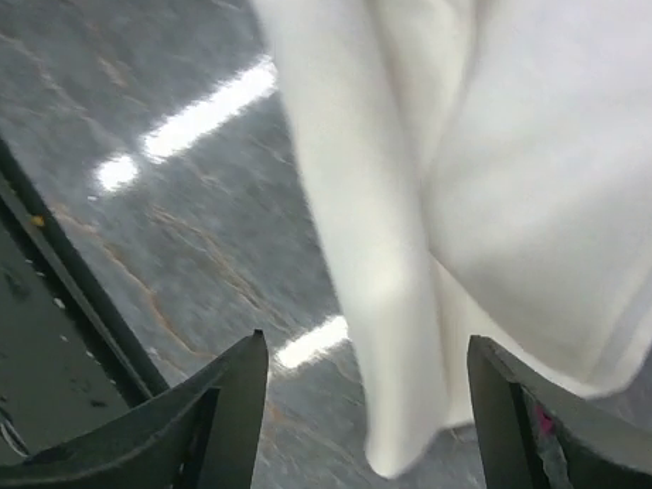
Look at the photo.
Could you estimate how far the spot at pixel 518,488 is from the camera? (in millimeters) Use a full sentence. The spot at pixel 518,488 is at a depth of 96 mm.
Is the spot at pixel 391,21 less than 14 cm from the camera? no
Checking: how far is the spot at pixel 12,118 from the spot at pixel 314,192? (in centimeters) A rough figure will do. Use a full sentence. Taking depth into account, the spot at pixel 12,118 and the spot at pixel 314,192 are 15 cm apart.
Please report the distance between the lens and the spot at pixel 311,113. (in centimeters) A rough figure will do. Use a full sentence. Looking through the camera, the spot at pixel 311,113 is about 23 cm away.
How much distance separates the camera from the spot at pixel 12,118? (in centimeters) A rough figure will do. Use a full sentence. The spot at pixel 12,118 is at a depth of 28 cm.
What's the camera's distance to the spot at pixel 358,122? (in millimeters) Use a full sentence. The camera is separated from the spot at pixel 358,122 by 227 mm.
